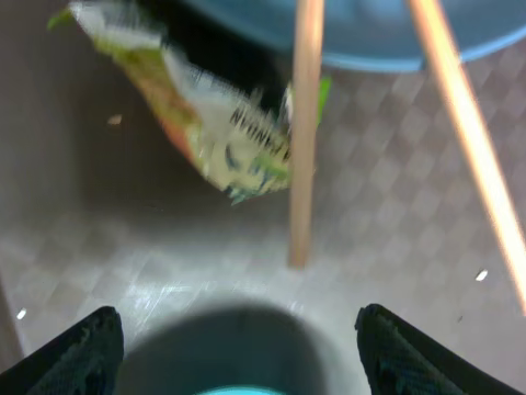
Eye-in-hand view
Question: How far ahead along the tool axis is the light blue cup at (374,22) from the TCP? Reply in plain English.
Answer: 8.7 cm ahead.

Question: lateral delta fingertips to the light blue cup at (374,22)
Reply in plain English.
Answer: 5.5 cm to the right to line up with the light blue cup at (374,22).

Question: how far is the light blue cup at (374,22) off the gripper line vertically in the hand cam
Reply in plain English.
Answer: Approximately 7.3 cm up.

